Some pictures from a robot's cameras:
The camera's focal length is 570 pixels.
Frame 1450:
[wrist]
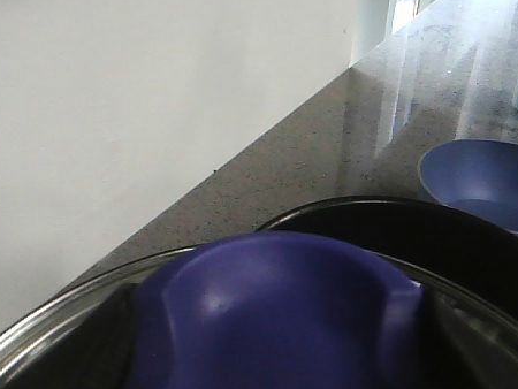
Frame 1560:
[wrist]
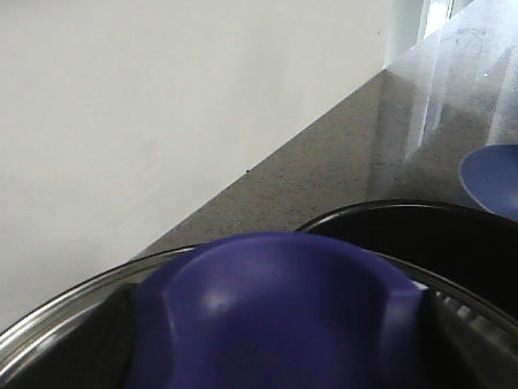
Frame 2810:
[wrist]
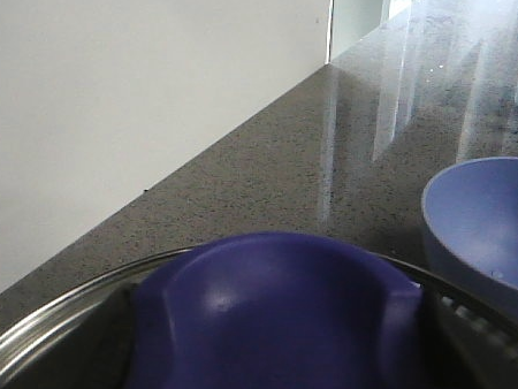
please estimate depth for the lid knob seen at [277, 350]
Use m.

0.11 meters

